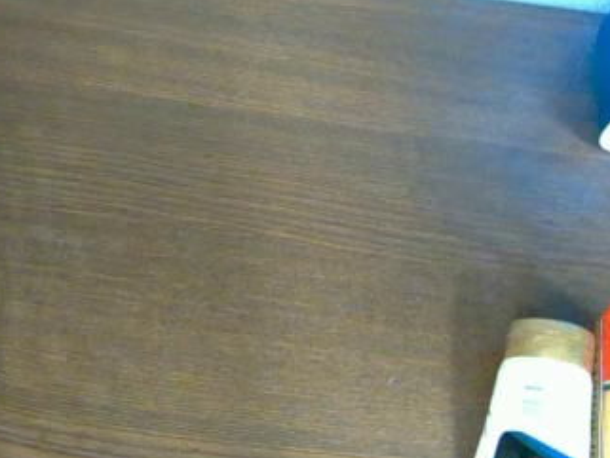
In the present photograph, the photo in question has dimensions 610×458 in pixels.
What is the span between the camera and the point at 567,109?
1.781 ft

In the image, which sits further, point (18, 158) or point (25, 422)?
point (18, 158)

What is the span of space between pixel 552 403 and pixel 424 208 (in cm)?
16.0

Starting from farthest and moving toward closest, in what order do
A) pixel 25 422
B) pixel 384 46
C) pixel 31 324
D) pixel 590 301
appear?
pixel 384 46, pixel 590 301, pixel 31 324, pixel 25 422

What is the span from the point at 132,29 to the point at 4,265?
8.83 inches

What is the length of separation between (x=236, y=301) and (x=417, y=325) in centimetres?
12.5

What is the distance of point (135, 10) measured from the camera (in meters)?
0.51

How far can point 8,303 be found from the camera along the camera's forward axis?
1.276 feet

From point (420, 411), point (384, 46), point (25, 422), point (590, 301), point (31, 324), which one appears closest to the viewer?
point (25, 422)

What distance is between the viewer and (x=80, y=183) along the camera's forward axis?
435mm

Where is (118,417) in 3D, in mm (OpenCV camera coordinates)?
(-118, 120, 375)

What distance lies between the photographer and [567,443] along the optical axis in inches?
15.08

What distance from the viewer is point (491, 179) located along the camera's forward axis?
502mm

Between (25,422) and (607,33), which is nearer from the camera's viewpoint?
(25,422)

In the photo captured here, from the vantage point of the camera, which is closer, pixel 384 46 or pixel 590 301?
pixel 590 301

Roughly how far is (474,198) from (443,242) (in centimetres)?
4.6

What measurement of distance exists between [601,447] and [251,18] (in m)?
0.40

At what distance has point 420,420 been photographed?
0.41 meters

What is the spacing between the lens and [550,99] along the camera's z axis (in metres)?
0.55

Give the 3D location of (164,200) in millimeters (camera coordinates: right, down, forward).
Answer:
(-103, -21, 442)

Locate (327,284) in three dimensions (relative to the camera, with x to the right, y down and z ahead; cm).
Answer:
(1.4, 3.9, 44.1)

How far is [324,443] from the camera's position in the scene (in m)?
0.40

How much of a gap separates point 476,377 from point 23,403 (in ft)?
0.98
